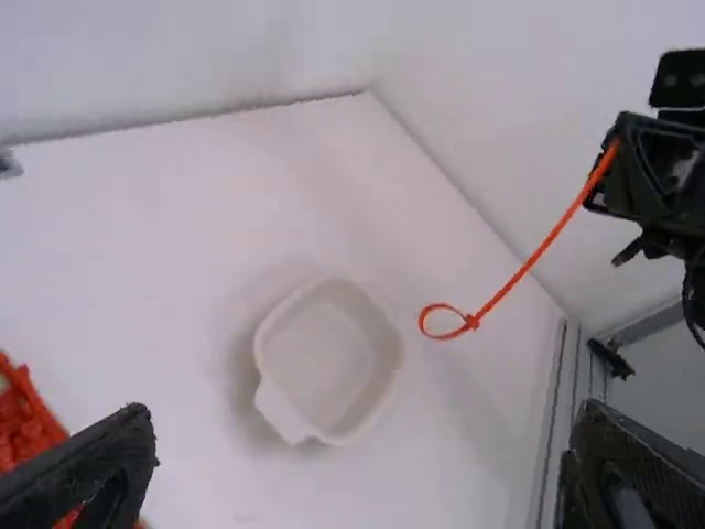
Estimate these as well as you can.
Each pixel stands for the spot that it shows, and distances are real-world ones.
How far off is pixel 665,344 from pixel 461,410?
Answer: 592mm
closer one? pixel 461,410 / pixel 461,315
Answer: pixel 461,410
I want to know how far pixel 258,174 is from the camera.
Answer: 582mm
